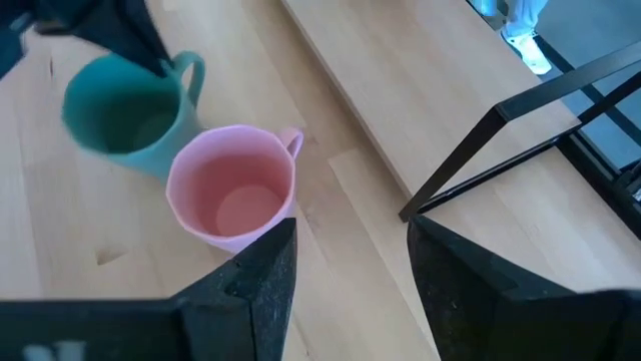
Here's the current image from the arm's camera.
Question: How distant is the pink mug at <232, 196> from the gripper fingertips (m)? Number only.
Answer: 0.233

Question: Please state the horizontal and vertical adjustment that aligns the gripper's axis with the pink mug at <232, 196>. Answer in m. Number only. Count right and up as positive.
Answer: (-0.098, -0.070)

